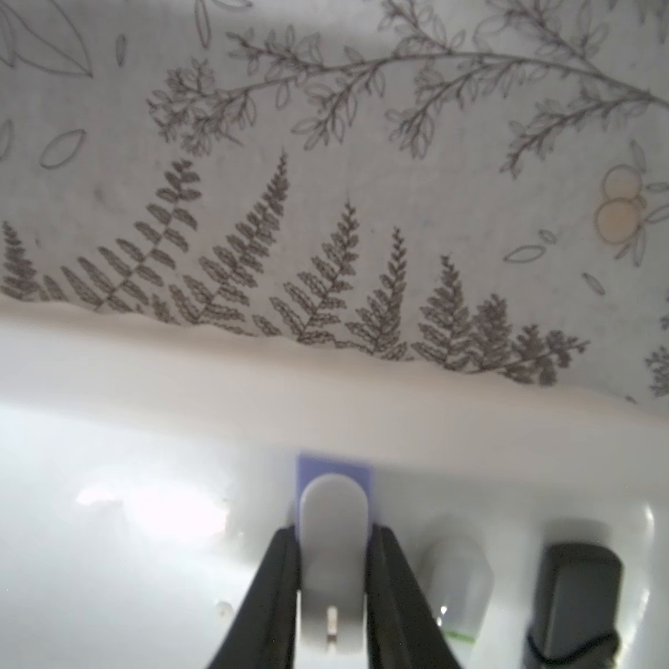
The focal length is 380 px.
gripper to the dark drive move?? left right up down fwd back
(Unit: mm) Right 59 millimetres, down 7 millimetres, back 7 millimetres.
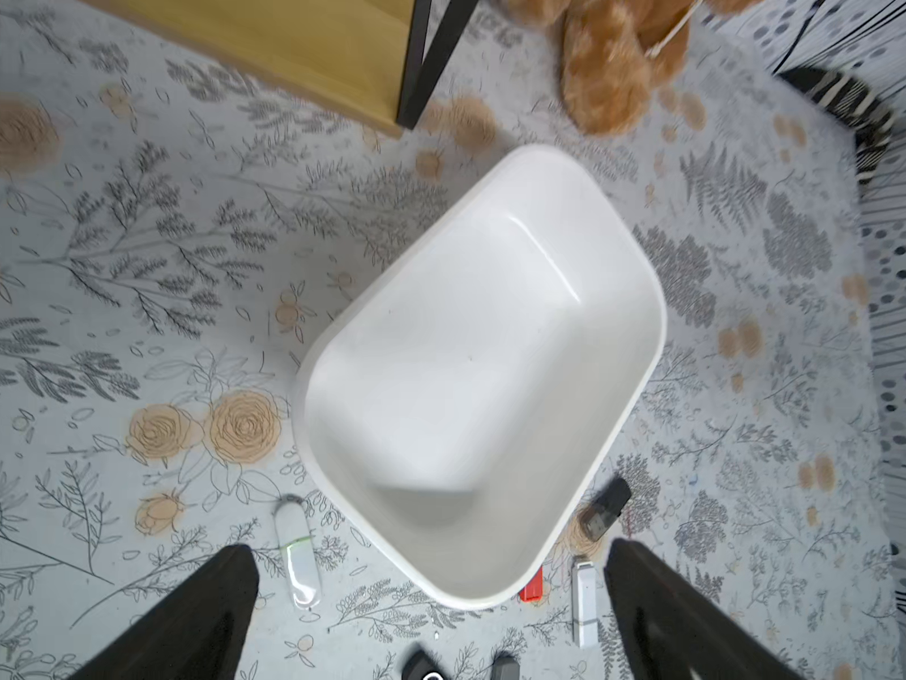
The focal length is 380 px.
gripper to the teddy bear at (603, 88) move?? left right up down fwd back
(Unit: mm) Right 150 millimetres, up 118 millimetres, forward 300 millimetres.
